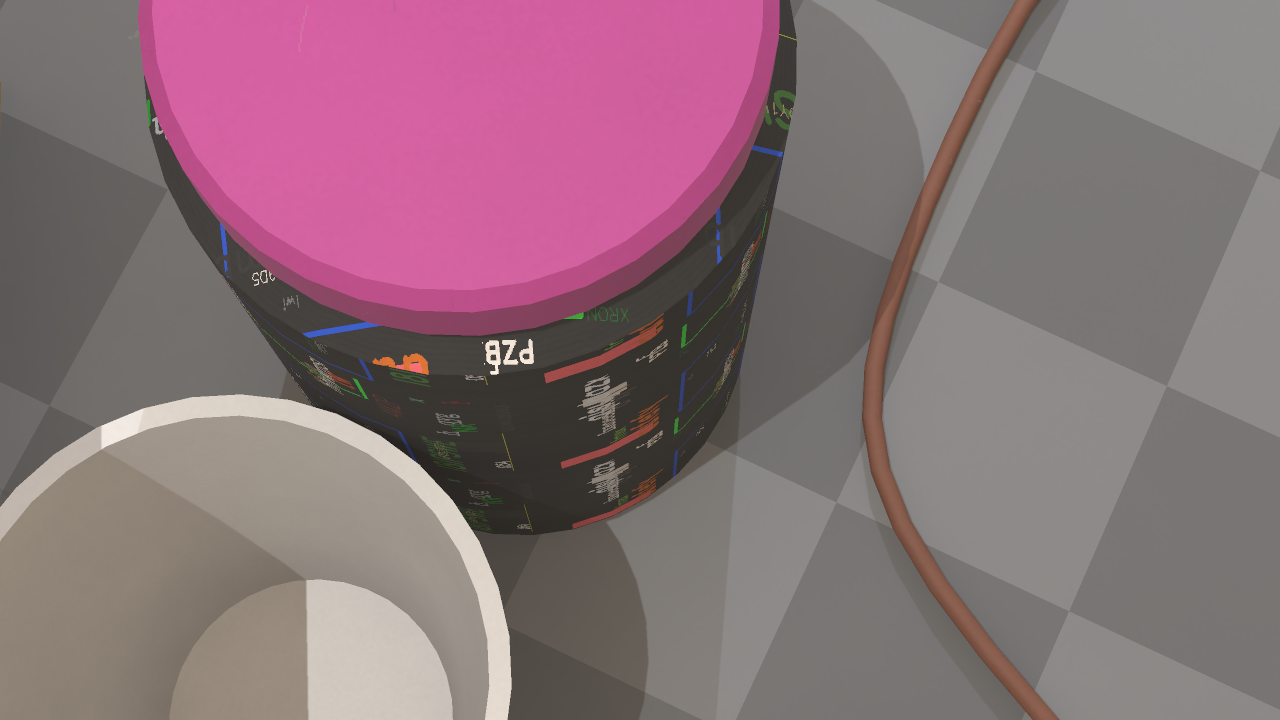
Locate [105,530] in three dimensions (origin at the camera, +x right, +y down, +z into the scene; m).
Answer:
(-0.079, 0.025, 0.328)

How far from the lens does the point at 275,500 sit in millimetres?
344

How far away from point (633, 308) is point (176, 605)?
0.137 meters

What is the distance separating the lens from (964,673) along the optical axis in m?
0.388

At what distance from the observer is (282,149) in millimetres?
249

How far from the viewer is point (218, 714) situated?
382mm

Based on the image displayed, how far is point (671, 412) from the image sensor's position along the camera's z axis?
33.0 centimetres

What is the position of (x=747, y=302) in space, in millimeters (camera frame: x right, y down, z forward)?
(16, -8, 324)

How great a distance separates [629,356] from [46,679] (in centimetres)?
11.2

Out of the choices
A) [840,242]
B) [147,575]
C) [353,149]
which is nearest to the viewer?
[353,149]

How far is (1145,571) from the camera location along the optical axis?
15.43 inches

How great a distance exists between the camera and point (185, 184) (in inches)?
10.51

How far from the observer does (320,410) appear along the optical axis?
308 millimetres

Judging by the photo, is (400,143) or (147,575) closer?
(400,143)

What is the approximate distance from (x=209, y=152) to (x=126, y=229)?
163 mm

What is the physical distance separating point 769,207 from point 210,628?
0.492 feet

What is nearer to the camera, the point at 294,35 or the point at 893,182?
the point at 294,35

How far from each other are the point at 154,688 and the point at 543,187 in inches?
6.40

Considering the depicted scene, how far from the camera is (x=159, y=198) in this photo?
1.336ft

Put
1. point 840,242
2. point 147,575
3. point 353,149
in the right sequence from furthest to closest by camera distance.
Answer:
point 840,242 > point 147,575 > point 353,149

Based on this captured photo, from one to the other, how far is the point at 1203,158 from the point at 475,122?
0.659ft

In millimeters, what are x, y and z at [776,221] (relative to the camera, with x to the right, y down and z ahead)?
(25, -25, 406)
